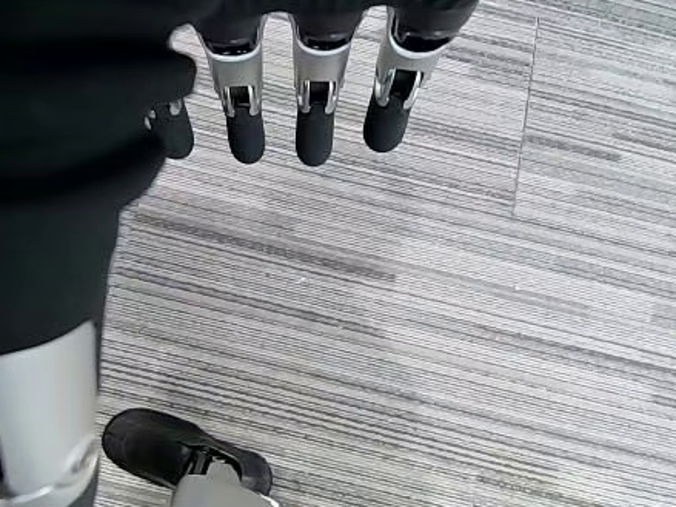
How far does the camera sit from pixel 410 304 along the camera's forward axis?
58.1cm

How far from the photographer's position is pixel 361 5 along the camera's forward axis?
0.079 metres

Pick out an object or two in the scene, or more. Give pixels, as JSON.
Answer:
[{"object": "striped floor", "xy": [605, 339]}]

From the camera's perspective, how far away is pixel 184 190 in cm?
56.1

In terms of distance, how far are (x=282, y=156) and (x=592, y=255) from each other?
0.396 m

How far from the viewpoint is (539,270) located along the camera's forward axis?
621mm

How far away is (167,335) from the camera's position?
51.6cm

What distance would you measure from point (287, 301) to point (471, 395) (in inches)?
9.20

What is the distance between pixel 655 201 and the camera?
672 mm

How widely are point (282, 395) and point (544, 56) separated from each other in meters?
0.562

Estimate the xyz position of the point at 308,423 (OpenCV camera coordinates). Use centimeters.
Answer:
(-3.2, 18.6, 52.5)

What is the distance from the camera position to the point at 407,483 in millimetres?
530

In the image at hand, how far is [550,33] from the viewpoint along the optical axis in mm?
711

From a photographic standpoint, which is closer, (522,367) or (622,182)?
(522,367)

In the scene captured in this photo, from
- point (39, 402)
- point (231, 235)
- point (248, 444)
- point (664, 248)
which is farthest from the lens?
point (664, 248)

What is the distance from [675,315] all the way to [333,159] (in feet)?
1.475

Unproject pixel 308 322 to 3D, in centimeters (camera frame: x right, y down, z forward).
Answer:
(-3.4, 8.0, 55.2)

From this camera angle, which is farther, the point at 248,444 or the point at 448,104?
the point at 448,104
